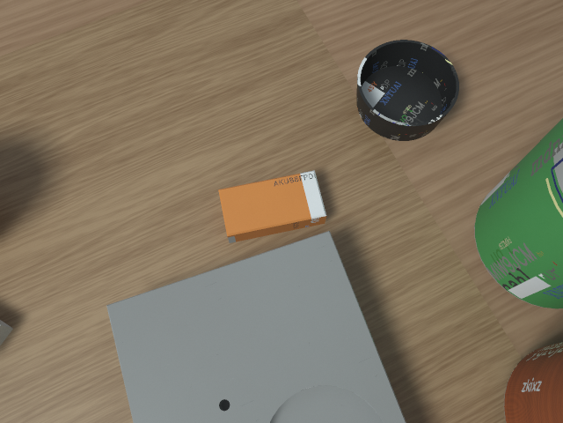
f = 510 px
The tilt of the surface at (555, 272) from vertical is 0°.
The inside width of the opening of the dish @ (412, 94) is 5.3cm.
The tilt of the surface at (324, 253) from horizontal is 0°.
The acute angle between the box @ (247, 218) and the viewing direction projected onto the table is 78°.
